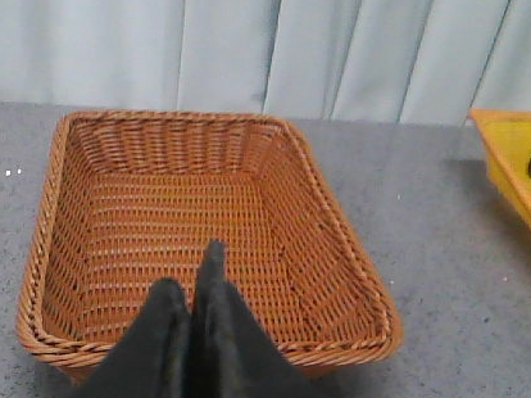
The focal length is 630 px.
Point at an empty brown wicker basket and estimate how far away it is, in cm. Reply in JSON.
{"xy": [303, 213], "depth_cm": 54.7}
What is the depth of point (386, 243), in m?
0.60
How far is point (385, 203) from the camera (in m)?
0.67
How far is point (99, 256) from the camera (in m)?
0.53
